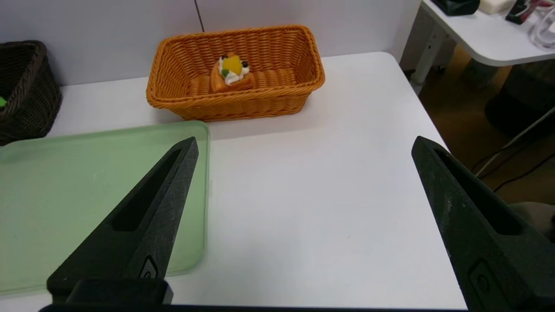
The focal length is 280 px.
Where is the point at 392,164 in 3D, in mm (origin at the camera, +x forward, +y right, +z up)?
(458, 184, -10)

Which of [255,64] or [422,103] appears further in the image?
[422,103]

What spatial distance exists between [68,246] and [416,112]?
61.1 cm

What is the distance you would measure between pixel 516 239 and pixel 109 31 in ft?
2.142

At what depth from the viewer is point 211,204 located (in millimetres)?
429

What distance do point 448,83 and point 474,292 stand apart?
1.929 meters

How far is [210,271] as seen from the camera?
1.219 feet

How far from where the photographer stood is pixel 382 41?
0.622 metres

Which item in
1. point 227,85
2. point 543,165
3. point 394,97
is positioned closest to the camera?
point 227,85

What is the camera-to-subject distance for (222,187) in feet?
1.463

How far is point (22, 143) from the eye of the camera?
50.3 centimetres

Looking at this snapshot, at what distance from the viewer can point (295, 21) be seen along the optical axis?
56.1 centimetres

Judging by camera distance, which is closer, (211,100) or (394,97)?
(211,100)

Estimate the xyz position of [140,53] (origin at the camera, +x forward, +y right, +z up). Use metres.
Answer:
(0.573, -0.285, 0.215)

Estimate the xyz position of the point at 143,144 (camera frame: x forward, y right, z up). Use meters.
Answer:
(0.501, -0.243, 0.023)

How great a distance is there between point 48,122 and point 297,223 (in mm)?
508

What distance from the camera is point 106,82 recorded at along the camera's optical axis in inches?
24.12

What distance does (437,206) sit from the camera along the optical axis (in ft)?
0.321

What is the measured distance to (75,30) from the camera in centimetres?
52.1

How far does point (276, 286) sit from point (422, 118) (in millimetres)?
390

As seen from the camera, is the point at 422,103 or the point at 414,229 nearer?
the point at 414,229

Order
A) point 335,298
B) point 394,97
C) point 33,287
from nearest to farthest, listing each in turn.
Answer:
point 335,298 → point 33,287 → point 394,97

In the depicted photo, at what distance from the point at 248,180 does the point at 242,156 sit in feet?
0.165
